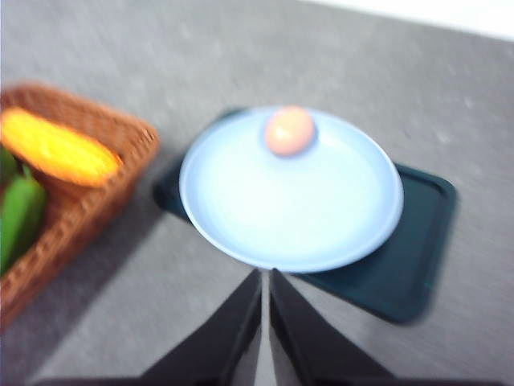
Prompt: Turning the picture 90 degrees clockwise into portrait, which half would hold the bumpy yellow corn cob, the top or bottom?
Response: Top

Prompt: In the picture, if the bumpy yellow corn cob slid a little to the left, would the sideways gap between the bumpy yellow corn cob and the egg @ (290,129) widen?
Response: Yes

Prompt: To shove the black tray @ (389,283) toward the middle of the image, which side of it do you press on, left or right?
Response: Right

